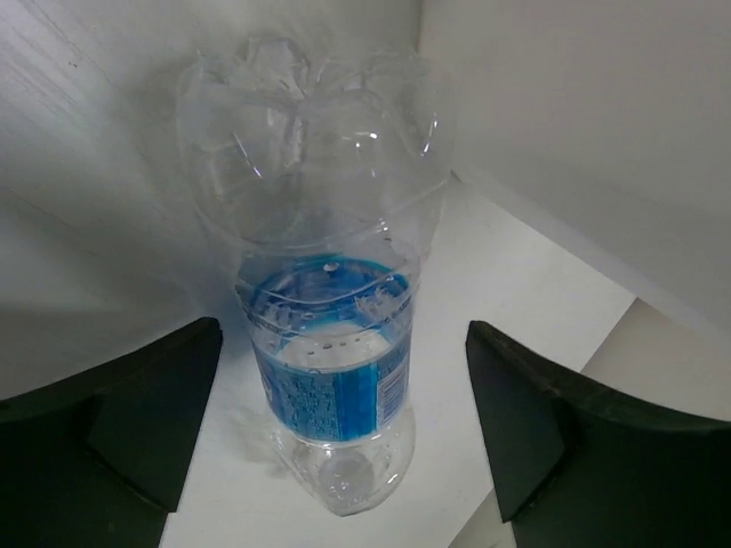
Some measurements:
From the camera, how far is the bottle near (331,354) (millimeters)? 136 millimeters
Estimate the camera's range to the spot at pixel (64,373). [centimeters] 13.5 centimeters
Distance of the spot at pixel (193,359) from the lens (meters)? 0.127 meters
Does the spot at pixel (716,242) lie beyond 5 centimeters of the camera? yes
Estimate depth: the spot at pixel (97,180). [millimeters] 114 millimeters
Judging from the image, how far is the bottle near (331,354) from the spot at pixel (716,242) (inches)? 4.1 inches
